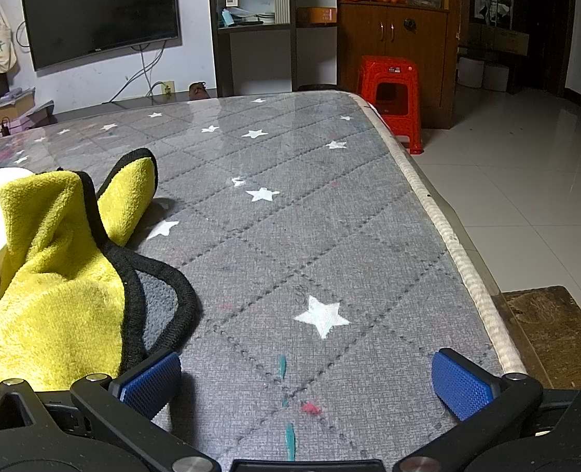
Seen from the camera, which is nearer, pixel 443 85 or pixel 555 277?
pixel 555 277

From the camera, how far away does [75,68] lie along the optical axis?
2.036 m

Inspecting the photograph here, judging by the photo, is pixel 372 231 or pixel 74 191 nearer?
pixel 74 191

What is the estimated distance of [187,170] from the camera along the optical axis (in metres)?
0.321

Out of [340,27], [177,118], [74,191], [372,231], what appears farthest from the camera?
[340,27]

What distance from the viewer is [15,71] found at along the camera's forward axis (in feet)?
6.470

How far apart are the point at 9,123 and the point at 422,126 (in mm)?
2599

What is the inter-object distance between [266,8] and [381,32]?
70.6cm

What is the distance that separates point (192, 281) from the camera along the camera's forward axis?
201mm

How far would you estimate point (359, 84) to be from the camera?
76.56 inches

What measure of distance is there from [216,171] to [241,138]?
0.080m

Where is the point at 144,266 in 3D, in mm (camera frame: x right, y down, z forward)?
(-80, 16, 202)

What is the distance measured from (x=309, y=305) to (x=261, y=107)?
354mm

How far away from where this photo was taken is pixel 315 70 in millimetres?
2066

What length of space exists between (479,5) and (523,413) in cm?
455.5

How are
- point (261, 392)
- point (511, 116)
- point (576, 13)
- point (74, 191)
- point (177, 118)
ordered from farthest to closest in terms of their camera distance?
point (576, 13)
point (511, 116)
point (177, 118)
point (74, 191)
point (261, 392)

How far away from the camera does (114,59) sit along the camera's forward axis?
6.690 ft

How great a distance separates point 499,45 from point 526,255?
3.045 meters

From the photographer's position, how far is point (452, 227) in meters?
0.229

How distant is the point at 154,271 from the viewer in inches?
7.86

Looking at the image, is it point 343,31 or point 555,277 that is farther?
point 343,31

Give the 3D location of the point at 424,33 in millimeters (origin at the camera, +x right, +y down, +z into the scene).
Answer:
(774, -1205, 1972)

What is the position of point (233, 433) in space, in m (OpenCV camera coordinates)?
(-0.022, 0.072, 0.127)
